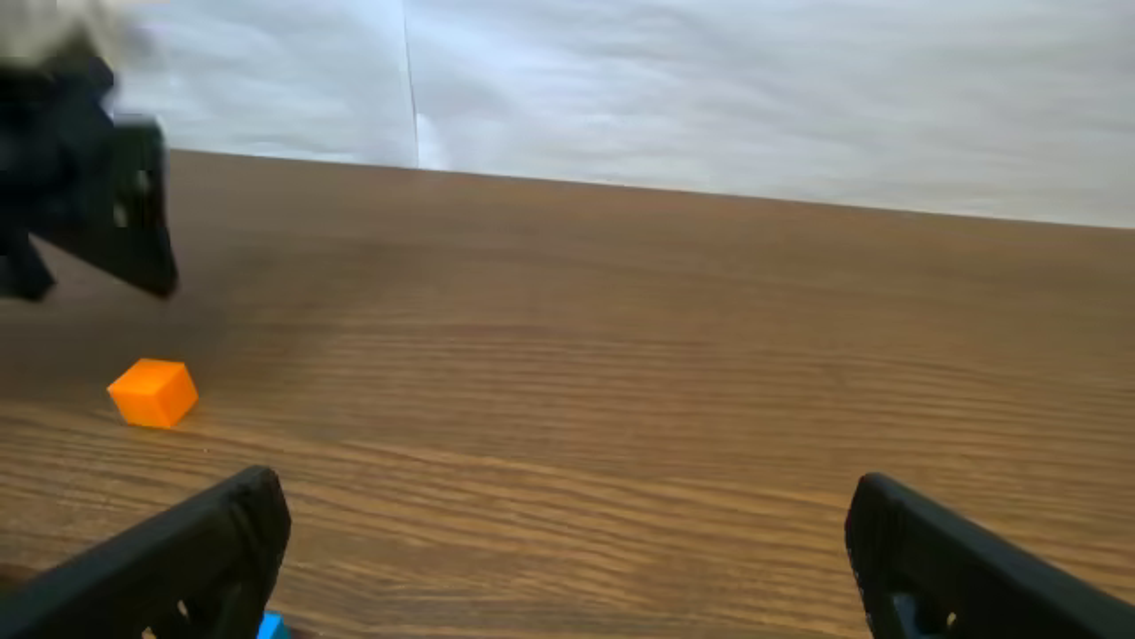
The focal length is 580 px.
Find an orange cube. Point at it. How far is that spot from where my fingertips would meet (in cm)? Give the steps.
Where the fingertips would meet: at (566, 504), depth ~ 9.9 cm
Orange cube: at (151, 391), depth ~ 30.6 cm
Ahead = object depth - fingertip depth = 30.6 - 9.9 = 20.7 cm
Right of the fingertips ~ -22.0 cm
Down from the fingertips ~ 0.4 cm
Straight-line distance = sqrt(ahead**2 + right**2 + down**2) = sqrt(20.7**2 + (-22.0)**2 + 0.4**2) = 30.2 cm
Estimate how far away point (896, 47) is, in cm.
50.7
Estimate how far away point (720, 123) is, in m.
0.565
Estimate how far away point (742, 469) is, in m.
0.307
